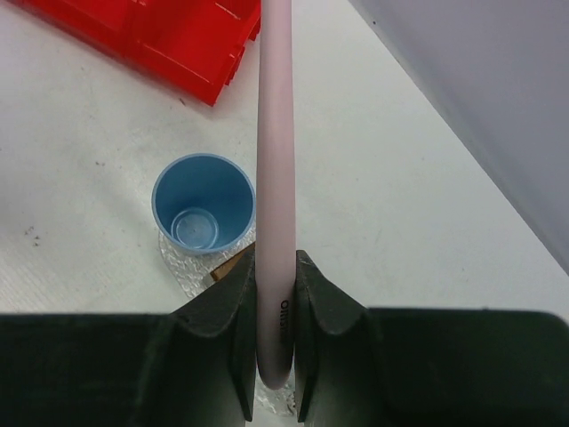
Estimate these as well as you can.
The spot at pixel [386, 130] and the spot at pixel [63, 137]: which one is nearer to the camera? the spot at pixel [63, 137]
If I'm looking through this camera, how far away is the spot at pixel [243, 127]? About 471 mm from the camera.
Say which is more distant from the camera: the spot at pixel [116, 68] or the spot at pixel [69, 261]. The spot at pixel [116, 68], by depth.
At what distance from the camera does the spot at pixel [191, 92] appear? The camera is 437 mm from the spot at pixel [191, 92].
